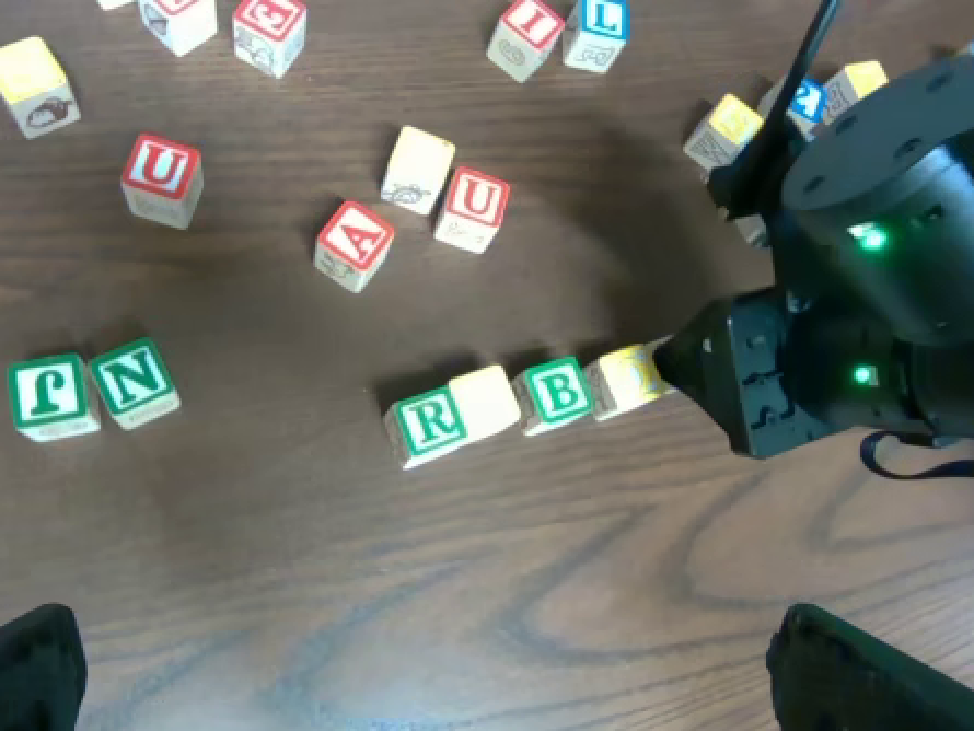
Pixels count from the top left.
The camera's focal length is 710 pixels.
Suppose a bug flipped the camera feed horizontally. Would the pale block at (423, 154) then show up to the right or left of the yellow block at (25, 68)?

left

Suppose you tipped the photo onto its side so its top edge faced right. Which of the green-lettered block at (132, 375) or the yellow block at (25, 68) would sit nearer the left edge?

the green-lettered block

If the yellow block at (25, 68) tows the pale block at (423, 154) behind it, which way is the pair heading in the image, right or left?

left

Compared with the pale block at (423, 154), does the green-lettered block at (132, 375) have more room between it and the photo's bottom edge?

no

